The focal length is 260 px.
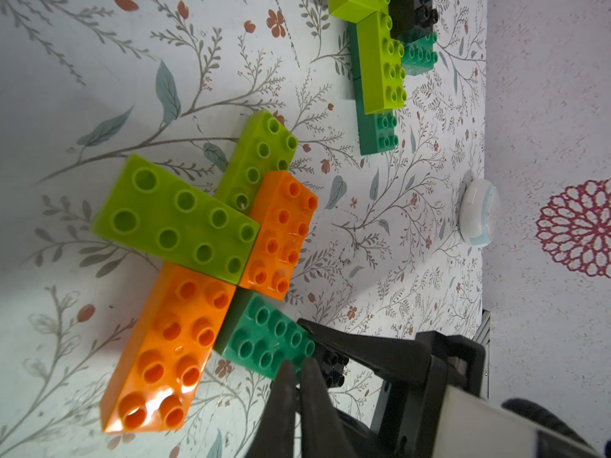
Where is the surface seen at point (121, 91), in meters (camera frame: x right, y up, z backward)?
(-0.088, 0.062, -0.121)

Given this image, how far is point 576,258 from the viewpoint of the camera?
50.6cm

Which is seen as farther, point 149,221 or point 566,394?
point 566,394

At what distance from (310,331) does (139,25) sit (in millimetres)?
184

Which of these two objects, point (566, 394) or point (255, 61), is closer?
point (255, 61)

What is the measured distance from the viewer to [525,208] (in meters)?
0.542

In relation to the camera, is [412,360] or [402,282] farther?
[402,282]

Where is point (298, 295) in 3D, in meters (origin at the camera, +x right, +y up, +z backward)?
(-0.006, -0.050, -0.204)

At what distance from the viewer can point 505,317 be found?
62.0 cm

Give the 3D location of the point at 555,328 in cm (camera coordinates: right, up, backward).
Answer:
(53.2, -19.9, -55.4)

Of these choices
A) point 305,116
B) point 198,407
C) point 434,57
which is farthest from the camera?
point 434,57

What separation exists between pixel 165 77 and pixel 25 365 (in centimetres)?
13.9

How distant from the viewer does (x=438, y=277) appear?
0.395 meters

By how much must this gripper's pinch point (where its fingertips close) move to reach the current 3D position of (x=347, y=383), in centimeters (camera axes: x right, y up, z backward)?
(4.3, -9.7, -16.6)

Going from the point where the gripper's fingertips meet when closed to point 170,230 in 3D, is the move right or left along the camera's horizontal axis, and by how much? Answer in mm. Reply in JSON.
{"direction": "left", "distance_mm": 55}

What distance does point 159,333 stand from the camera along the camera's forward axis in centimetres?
10.9

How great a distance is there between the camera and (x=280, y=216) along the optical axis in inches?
5.78

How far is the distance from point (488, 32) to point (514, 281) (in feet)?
1.635

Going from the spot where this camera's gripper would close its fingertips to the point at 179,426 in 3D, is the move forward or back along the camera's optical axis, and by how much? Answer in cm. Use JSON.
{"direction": "forward", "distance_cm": 2.0}

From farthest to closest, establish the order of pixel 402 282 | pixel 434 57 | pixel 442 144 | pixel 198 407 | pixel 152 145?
pixel 442 144, pixel 402 282, pixel 434 57, pixel 198 407, pixel 152 145

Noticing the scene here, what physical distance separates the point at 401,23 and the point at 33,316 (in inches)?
11.10

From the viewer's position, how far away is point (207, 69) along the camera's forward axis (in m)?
0.146

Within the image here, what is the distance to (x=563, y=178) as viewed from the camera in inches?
19.36

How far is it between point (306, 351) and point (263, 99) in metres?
0.158

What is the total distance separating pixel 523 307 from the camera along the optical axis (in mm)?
588

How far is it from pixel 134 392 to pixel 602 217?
71.0cm

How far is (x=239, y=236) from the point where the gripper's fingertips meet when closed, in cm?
6.4
